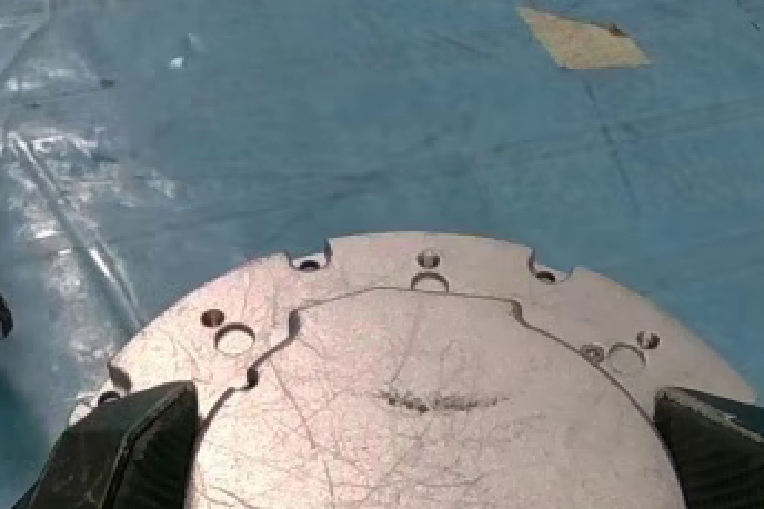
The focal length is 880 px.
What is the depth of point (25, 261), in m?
0.166
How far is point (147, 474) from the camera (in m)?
0.082
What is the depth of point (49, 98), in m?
0.193
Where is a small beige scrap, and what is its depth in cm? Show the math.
Pixel: (582, 45)
Edge pixels: (533, 35), (646, 58)
Size in the image = √((646 - 533)² + (58 - 35)²) = 115 px
Real size ≈ 2.8 cm
Distance = focal length × real size / size in the image = 880 × 2.8 / 115 = 21.4 cm
